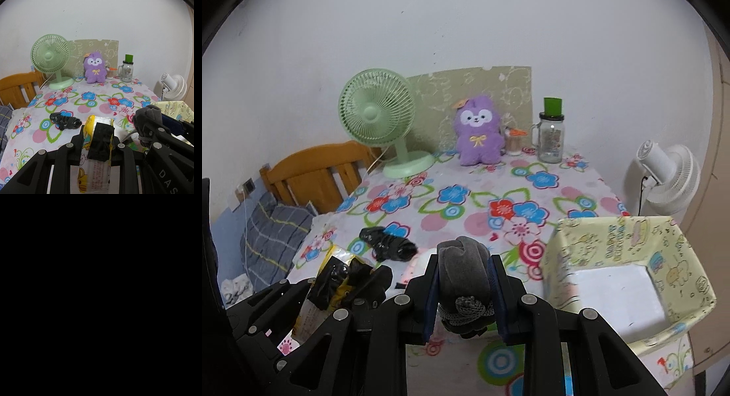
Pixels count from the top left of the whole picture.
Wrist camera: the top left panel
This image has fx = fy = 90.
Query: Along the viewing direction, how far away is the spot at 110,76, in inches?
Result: 24.8 inches
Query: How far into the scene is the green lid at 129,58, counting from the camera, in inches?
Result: 20.5 inches
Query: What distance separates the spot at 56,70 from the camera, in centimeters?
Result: 44.8 centimeters
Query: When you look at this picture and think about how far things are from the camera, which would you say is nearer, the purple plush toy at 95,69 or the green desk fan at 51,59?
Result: The green desk fan
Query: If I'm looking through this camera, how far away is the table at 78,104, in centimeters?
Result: 38.1 centimeters
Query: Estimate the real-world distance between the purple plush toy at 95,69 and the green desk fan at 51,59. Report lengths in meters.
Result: 0.266 meters
